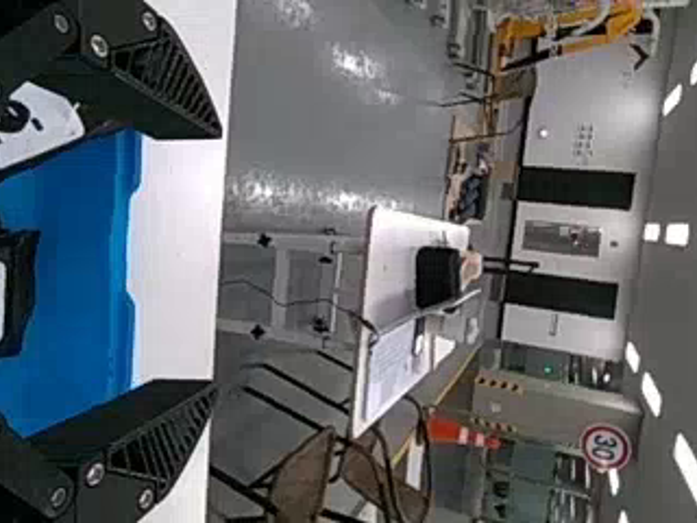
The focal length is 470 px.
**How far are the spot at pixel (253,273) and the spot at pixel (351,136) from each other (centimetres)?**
110.3 cm

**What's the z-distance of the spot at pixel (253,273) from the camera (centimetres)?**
197.6 cm

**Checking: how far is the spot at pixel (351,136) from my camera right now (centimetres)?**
266.7 cm

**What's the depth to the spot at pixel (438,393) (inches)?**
228.1 in

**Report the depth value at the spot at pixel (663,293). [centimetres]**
665.0 cm

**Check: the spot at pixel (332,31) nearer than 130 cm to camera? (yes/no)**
No

